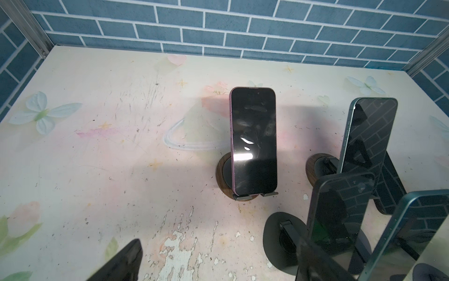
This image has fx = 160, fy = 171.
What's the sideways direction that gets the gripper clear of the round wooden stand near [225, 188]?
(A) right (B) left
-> (B) left
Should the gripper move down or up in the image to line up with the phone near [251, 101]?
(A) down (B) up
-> (B) up
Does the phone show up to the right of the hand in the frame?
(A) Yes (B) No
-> (A) Yes
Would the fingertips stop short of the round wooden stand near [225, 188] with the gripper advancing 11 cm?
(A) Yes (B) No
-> (A) Yes
